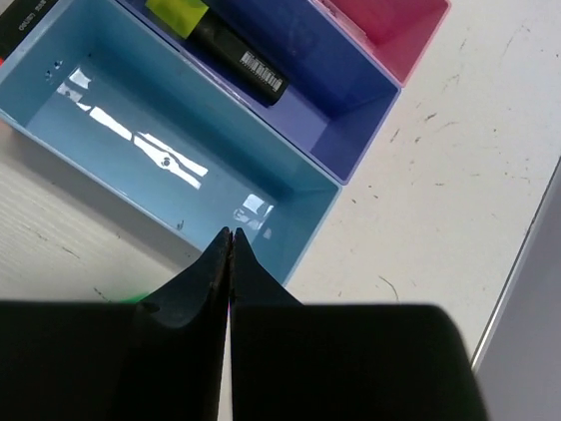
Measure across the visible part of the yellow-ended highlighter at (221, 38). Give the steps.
Physical size ≈ 2.1 cm
Opposite edges: (209, 52), (230, 28)
Size in pixels = sqrt((230 - 209)^2 + (52 - 28)^2) = 32 px
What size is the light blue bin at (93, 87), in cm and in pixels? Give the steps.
Physical size ≈ 16.6 cm
Opposite edges: (29, 35), (299, 259)
Size in pixels = sqrt((299 - 29)^2 + (259 - 35)^2) = 351 px
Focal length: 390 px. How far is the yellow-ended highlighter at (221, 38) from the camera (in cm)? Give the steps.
Distance = focal length * physical size / size in pixels = 390 * 2.1 / 32 = 25.6 cm
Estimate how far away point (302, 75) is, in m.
0.278
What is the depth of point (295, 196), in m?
0.263
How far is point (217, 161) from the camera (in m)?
0.266
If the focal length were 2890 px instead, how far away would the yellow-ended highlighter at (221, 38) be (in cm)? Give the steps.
Distance = focal length * physical size / size in pixels = 2890 * 2.1 / 32 = 189.7 cm
